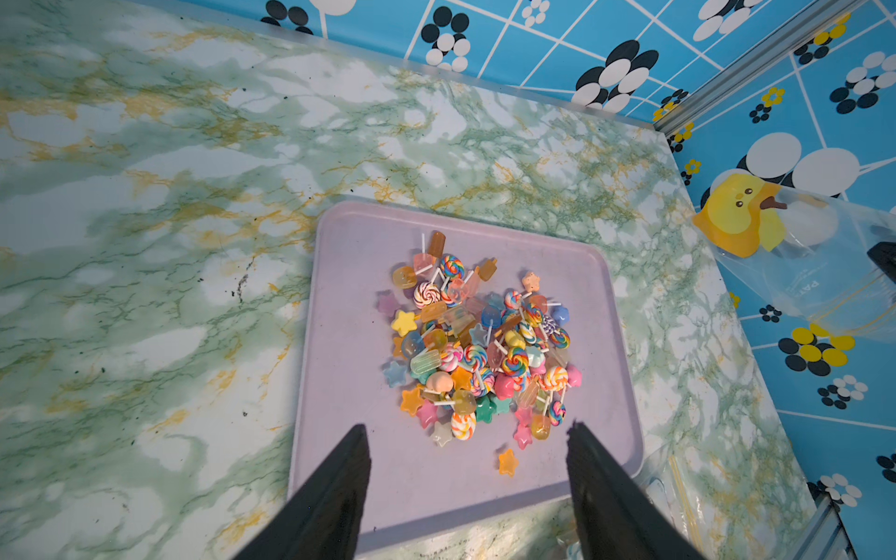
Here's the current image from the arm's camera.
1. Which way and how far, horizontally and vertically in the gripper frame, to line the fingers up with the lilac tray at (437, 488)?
left 2.3 centimeters, down 20.5 centimeters
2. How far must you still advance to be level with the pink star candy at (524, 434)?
15.6 centimeters
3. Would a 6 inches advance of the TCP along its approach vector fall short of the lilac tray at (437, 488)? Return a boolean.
false
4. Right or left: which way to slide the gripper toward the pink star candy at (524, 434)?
right
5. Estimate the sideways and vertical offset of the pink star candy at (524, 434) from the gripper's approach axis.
right 6.4 centimeters, down 21.1 centimeters
